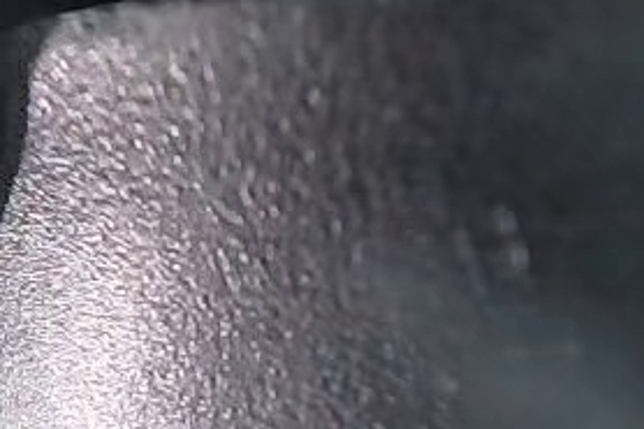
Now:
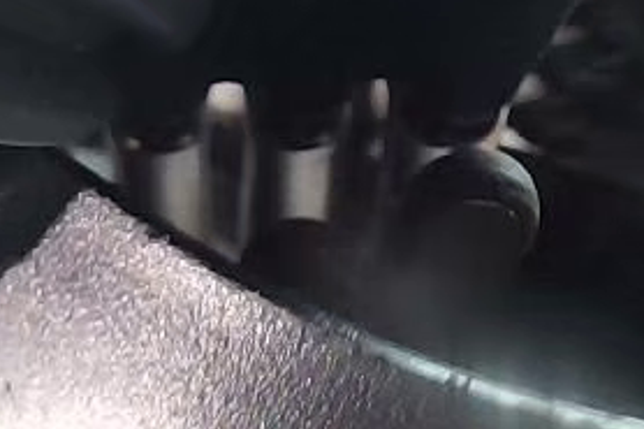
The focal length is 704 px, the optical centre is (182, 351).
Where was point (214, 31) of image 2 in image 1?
moved
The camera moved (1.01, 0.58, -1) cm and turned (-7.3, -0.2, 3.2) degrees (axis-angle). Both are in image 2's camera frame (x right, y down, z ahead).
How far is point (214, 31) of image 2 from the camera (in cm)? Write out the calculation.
In image 1: it moved, so can't triangulate
Depth ≈ 7.4 cm
